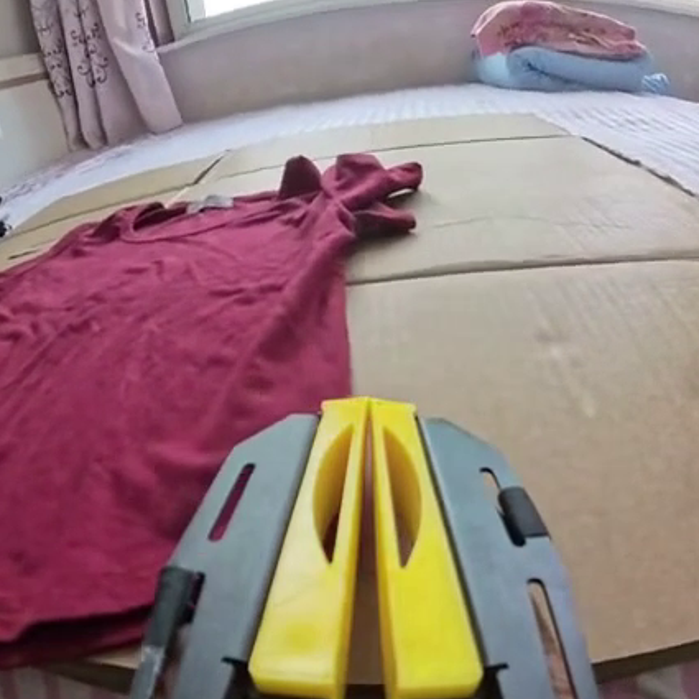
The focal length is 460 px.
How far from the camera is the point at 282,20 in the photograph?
1.728 meters

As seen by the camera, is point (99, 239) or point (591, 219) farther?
point (99, 239)

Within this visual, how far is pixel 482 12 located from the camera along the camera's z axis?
164.9 centimetres

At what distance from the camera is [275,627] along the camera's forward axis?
0.060 metres

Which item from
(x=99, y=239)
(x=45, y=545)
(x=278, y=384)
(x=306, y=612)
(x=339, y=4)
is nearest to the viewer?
(x=306, y=612)

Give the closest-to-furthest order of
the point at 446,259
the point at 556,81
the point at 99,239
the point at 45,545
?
1. the point at 45,545
2. the point at 446,259
3. the point at 99,239
4. the point at 556,81

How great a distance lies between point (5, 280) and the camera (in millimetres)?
464

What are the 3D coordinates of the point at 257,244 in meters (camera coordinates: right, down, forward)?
(-0.083, -0.096, 0.409)

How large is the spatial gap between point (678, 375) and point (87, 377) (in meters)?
0.343

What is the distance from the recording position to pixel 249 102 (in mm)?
1908

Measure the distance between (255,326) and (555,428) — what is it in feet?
0.599

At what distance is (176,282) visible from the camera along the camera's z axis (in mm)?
369

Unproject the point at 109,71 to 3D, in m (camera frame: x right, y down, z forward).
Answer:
(-1.062, -1.256, 1.699)

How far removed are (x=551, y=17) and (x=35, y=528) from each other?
190.4cm

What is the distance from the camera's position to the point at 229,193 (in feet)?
2.016

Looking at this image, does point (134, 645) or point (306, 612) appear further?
point (134, 645)

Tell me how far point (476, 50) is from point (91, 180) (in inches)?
60.47

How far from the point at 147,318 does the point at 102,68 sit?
2.064 metres

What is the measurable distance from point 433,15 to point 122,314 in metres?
2.021

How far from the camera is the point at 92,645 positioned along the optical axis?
12.6 cm

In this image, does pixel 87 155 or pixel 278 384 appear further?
pixel 87 155

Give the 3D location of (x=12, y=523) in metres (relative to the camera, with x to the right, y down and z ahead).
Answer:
(-0.165, 0.079, 0.177)

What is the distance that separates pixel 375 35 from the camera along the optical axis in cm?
175.2
